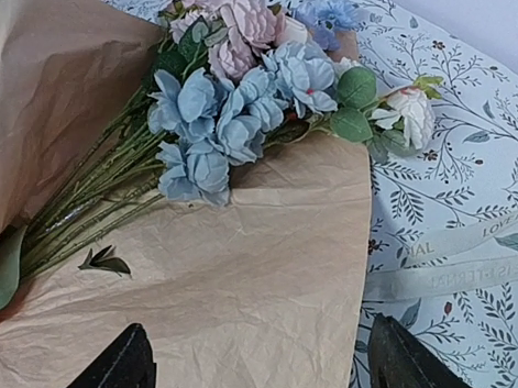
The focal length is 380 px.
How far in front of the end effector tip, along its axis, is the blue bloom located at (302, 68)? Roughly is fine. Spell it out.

twenty-three centimetres

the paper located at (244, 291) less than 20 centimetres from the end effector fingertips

yes

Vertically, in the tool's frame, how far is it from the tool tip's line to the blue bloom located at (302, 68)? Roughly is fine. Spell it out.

two centimetres up

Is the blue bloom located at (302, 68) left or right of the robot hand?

right

